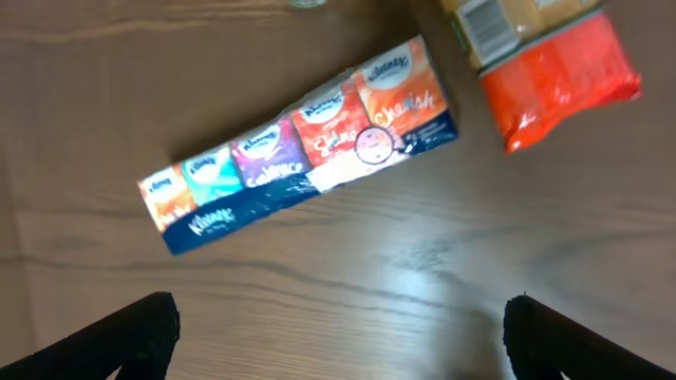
Could you estimate how far the long multicoloured tissue pack at pixel column 301, row 149 is from the camera? Reply in plain English.
Answer:
From the lens, the long multicoloured tissue pack at pixel column 301, row 149 is about 25.4 centimeters away.
Could you estimate how far point column 658, row 316 is from the camera? Reply in plain English.
Answer:
From the lens, point column 658, row 316 is about 26.3 centimeters away.
Could you estimate how far point column 636, row 219 is from the camera? Reply in plain English.
Answer:
From the lens, point column 636, row 219 is about 25.6 centimeters away.
Could you estimate how far point column 503, row 301 is from the camera? Reply in plain English.
Answer:
From the lens, point column 503, row 301 is about 29.1 centimeters away.
Could you estimate how far point column 230, row 146 is from the camera? Reply in plain English.
Answer:
From the lens, point column 230, row 146 is about 26.9 centimeters away.
Could you estimate how far point column 341, row 330 is from the camera? Reply in plain English.
Answer:
From the lens, point column 341, row 330 is about 33.4 centimeters away.
Which is further off, point column 36, row 300 or point column 219, row 362? Reply in plain English.
Answer:
Comparing how far point column 36, row 300 and point column 219, row 362 are from the camera, the farther is point column 36, row 300.
Give me the direct distance from point column 658, row 316 to the long multicoloured tissue pack at pixel column 301, row 149. Reply in plain English.
Answer:
The actual distance between point column 658, row 316 and the long multicoloured tissue pack at pixel column 301, row 149 is close to 30.3 centimeters.
